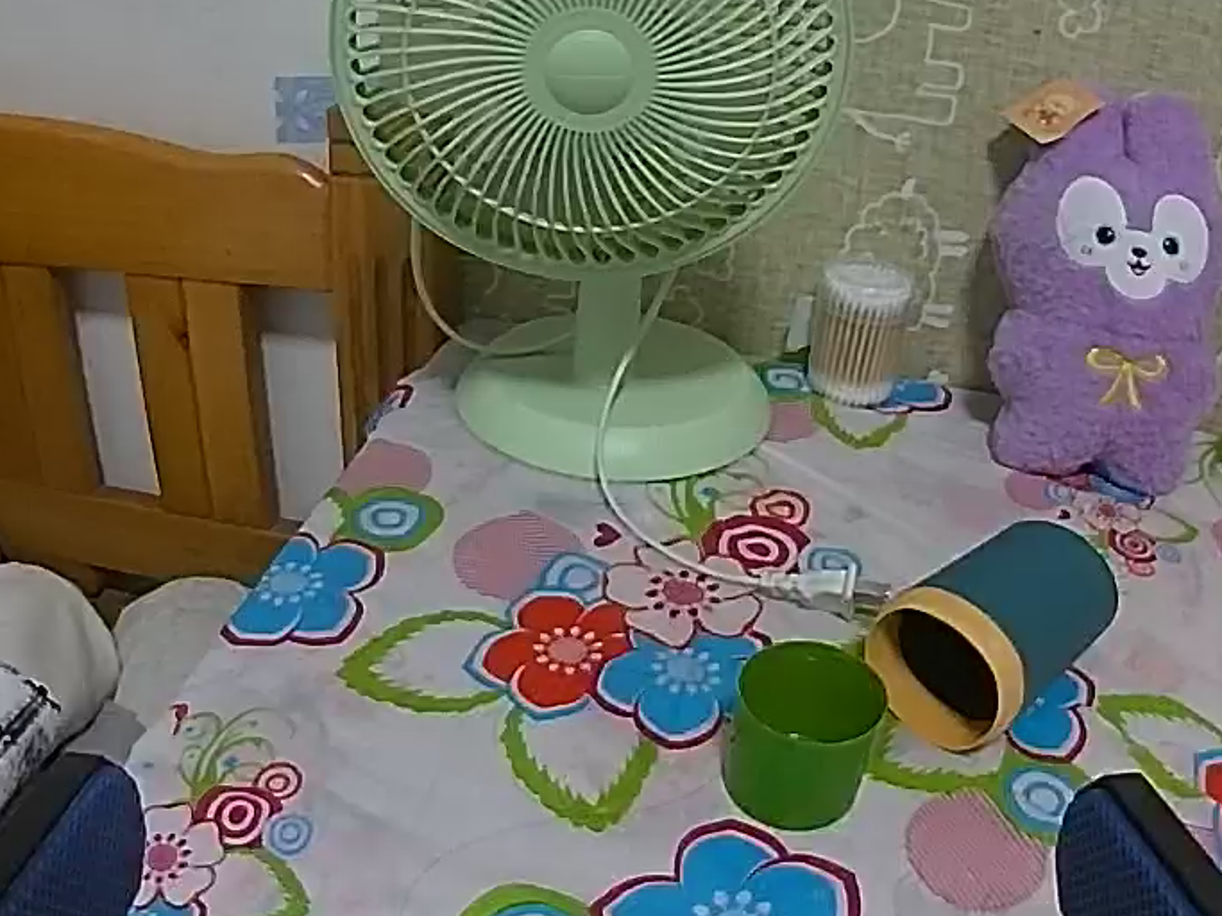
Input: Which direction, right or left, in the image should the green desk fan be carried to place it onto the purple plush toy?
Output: right
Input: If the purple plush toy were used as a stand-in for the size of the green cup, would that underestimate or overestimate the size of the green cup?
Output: overestimate
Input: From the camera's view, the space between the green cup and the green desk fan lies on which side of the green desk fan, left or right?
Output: right
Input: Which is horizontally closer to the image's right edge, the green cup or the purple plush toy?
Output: the purple plush toy
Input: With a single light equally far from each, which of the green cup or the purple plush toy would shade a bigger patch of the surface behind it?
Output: the purple plush toy
